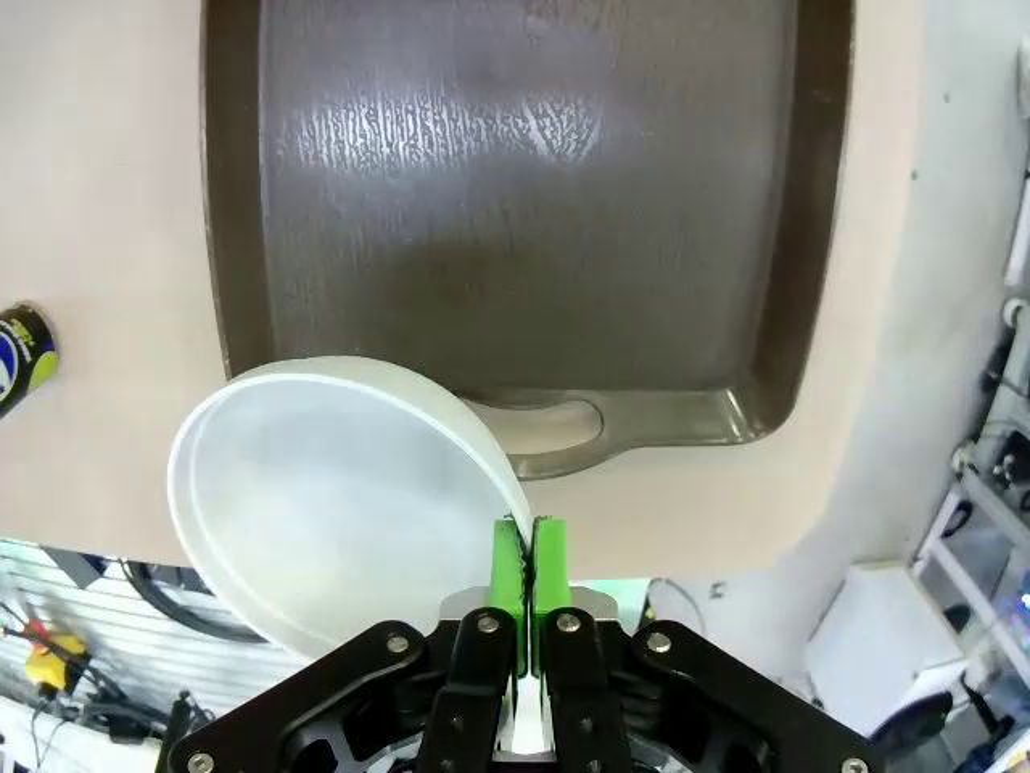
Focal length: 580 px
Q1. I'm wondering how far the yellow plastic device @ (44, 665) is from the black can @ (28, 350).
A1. 0.613 m

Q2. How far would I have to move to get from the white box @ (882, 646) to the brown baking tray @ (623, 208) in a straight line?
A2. 1.927 m

